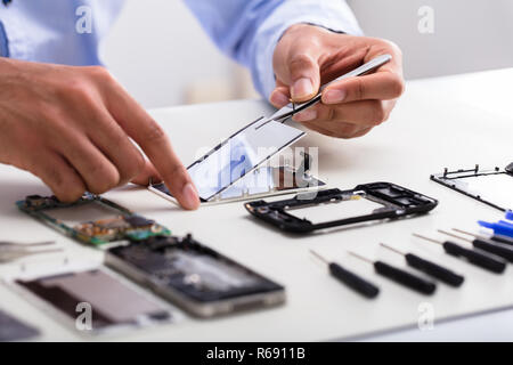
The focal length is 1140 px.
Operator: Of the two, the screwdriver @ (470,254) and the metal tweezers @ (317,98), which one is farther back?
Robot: metal tweezers
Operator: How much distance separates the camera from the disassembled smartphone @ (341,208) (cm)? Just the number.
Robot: 61.6
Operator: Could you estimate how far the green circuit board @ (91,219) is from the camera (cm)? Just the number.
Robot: 59.1
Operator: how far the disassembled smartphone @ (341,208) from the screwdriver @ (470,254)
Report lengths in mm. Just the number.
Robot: 91
